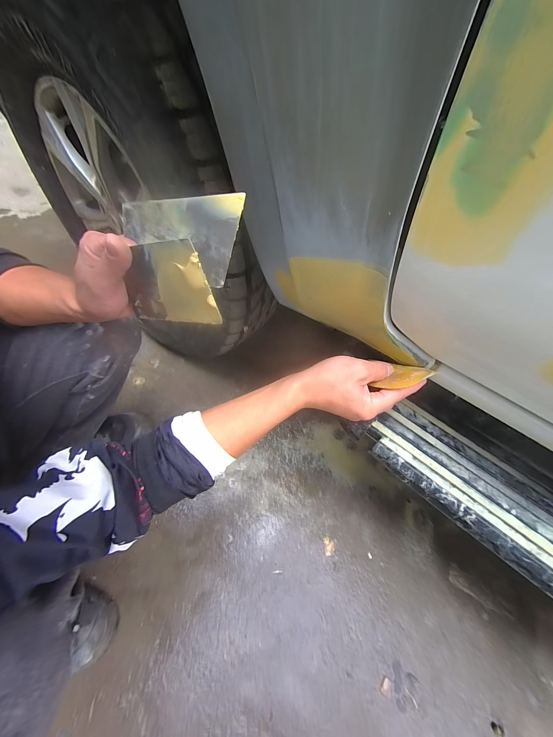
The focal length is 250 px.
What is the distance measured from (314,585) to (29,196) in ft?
7.137

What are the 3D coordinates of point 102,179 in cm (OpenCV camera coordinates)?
(-34.9, -37.9, 49.7)

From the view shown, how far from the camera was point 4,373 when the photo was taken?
0.338 metres

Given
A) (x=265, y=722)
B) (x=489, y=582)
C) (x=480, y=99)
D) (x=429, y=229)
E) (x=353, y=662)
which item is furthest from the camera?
(x=489, y=582)

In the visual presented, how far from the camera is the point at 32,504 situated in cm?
19.2

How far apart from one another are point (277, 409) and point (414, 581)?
516 mm

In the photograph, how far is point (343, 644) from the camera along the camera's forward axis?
1.403 ft

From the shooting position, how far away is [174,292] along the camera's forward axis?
0.225 m

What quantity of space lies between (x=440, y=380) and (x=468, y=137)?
0.227 m

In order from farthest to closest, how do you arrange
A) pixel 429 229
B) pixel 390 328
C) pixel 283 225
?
pixel 390 328 > pixel 283 225 > pixel 429 229

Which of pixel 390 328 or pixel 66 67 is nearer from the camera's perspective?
pixel 390 328

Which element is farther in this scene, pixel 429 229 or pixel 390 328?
pixel 390 328

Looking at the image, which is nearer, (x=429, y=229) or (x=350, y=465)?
(x=429, y=229)

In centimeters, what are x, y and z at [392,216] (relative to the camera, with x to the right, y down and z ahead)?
(9.3, -12.2, 20.0)

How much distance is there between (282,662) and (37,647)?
16.33 inches

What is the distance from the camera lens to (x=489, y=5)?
12.0cm

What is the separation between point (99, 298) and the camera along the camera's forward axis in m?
0.231

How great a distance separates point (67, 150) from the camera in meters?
0.495

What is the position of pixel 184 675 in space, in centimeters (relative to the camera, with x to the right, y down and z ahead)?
(-14.6, 49.1, 39.7)

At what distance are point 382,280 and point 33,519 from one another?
354 mm

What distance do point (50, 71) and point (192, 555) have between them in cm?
84.3

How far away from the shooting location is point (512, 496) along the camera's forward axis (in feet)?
0.981

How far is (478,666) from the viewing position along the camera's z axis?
42.5 centimetres
